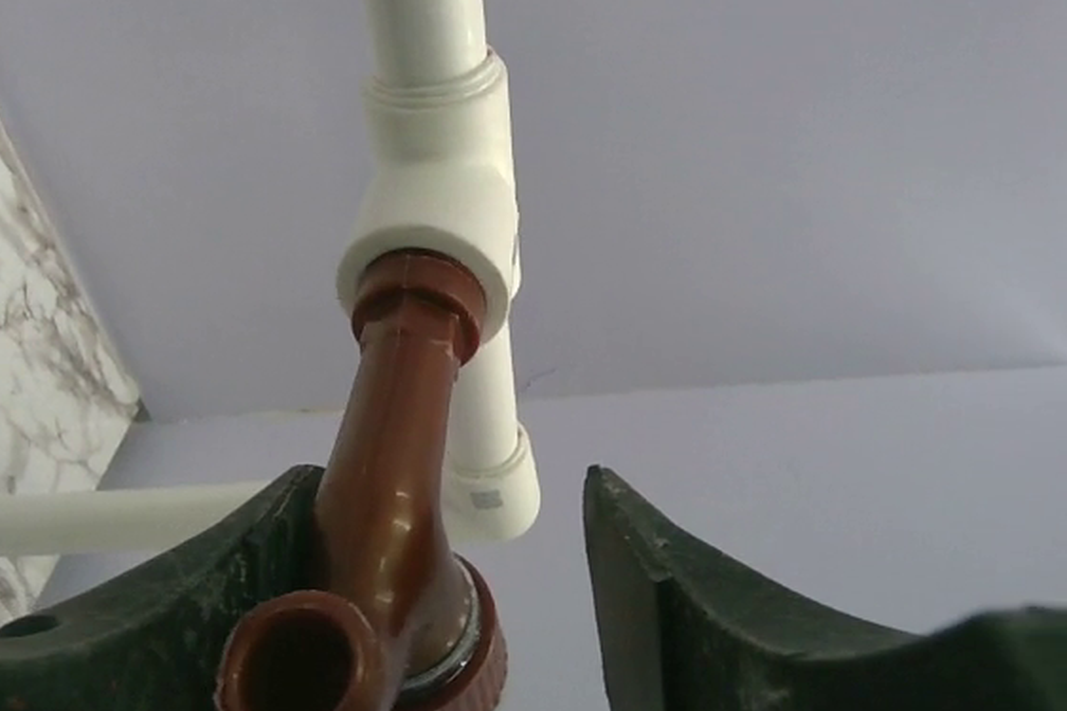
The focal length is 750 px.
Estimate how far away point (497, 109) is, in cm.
16.2
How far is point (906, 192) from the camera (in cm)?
60.2
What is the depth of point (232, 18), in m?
0.524
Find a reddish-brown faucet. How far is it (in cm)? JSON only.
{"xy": [372, 677], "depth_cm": 9.0}
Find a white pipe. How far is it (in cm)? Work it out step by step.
Pixel: (114, 520)
Edges: (68, 493), (71, 552)
Size in pixels = sqrt((71 - 68)^2 + (552 - 493)^2) = 59 px
True size: about 2.4 cm
Distance from the camera = focal length * true size / size in pixels = 750 * 2.4 / 59 = 30.5 cm
